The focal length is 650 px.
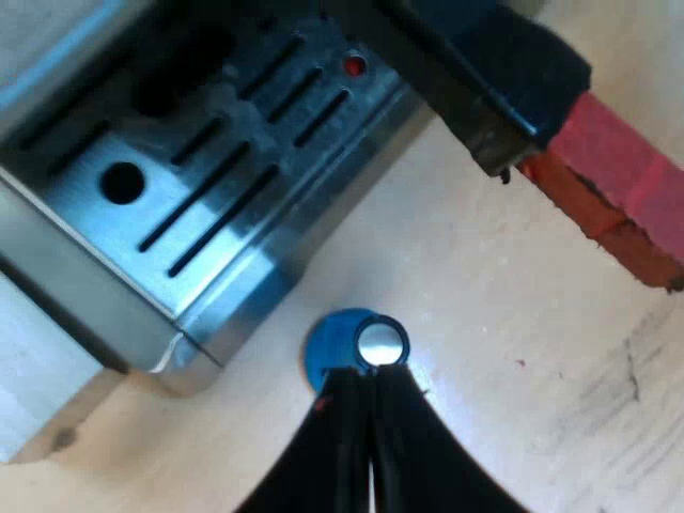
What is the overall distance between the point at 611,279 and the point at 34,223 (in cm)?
28.5

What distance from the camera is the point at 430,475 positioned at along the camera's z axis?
80 mm

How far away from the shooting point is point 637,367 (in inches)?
13.65

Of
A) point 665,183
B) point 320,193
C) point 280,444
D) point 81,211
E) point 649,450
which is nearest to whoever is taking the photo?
point 665,183

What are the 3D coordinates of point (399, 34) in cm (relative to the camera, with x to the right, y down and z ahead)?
(1.1, -5.6, 15.2)

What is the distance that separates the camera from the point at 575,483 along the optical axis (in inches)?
12.92

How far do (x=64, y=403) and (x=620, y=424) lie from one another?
26.6cm

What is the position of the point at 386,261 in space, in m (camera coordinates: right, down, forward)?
(0.019, -0.006, 0.338)

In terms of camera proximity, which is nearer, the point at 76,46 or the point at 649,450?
the point at 76,46

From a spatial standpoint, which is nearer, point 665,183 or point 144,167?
point 665,183

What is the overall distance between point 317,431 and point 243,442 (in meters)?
0.229

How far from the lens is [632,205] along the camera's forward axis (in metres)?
0.147

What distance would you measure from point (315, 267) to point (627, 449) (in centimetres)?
18.6

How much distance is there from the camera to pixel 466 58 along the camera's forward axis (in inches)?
5.63

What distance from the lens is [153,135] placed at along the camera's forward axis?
0.274 meters

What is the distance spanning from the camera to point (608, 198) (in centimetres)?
14.6

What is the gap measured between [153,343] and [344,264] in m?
0.112

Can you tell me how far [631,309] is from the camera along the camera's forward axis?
1.160ft

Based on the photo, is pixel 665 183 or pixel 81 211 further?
pixel 81 211

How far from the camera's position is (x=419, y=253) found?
0.342 meters

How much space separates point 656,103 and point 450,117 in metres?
0.282

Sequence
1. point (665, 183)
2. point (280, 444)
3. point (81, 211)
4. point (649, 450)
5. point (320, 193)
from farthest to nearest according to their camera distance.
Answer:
point (649, 450) → point (280, 444) → point (320, 193) → point (81, 211) → point (665, 183)

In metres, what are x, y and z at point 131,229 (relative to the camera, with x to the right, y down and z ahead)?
(-0.089, -0.018, 0.264)
